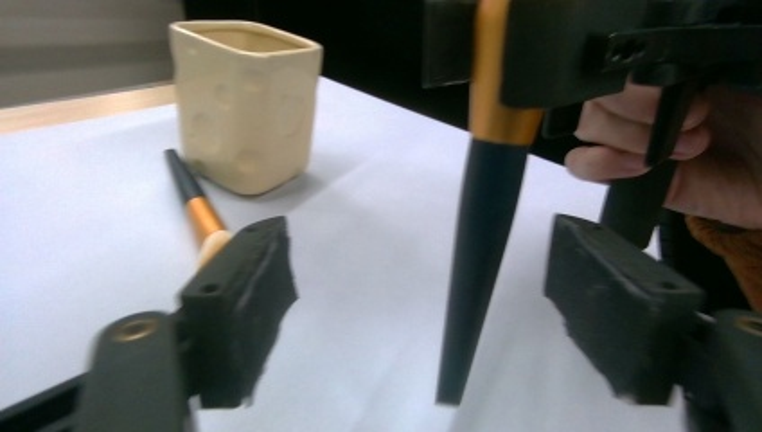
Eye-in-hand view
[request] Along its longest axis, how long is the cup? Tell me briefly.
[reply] Looks like 13.6 centimeters.
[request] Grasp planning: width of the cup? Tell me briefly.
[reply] Best guess: 9.5 centimeters.
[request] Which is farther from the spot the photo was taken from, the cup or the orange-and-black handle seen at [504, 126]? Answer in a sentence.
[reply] The cup is more distant.
